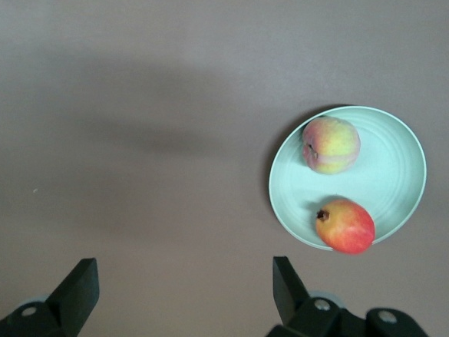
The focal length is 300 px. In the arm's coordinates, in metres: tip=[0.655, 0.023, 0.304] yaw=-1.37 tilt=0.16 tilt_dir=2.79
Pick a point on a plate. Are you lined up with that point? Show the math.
Plate: at (391, 160)
Where the gripper would land: (212, 144)
Gap right in the picture ≈ 0.269 m
Gap up in the picture ≈ -0.024 m
Picture right, in the arm's axes = (cos(yaw), sin(yaw)) = (cos(-1.37), sin(-1.37)) = (0.199, -0.980)
Picture up, in the arm's axes = (-sin(yaw), cos(yaw)) = (0.980, 0.199)
Move = gap right · picture right + gap up · picture up = 0.269 · (0.199, -0.980) + (-0.024) · (0.980, 0.199) = (0.030, -0.268) m
New position = tip + move = (0.655, 0.023) + (0.030, -0.268) = (0.685, -0.245) m
Length of the move = √(0.030² + (-0.268)²) = 0.270 m
Lined up (within 0.02 m)? 0.270 ≥ 0.02, so no
